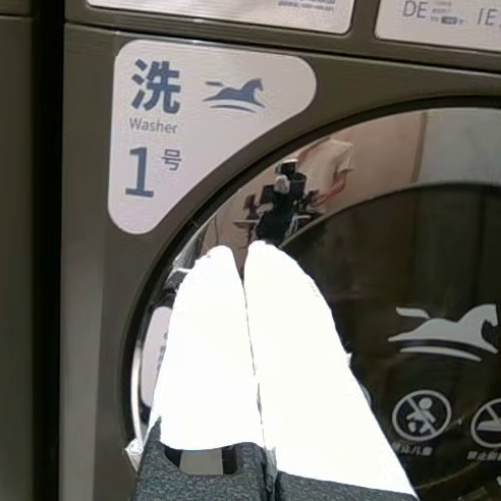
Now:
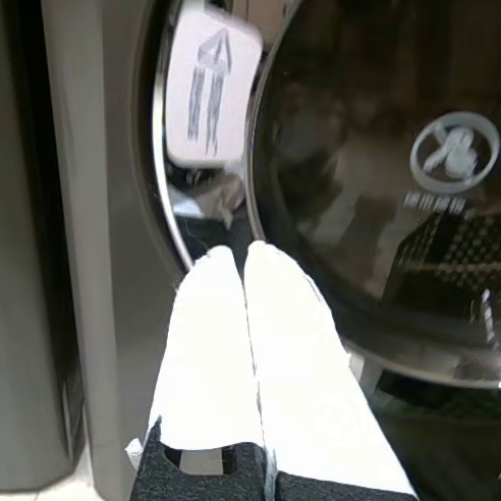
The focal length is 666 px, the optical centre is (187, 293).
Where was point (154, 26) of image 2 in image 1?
[138, 309]
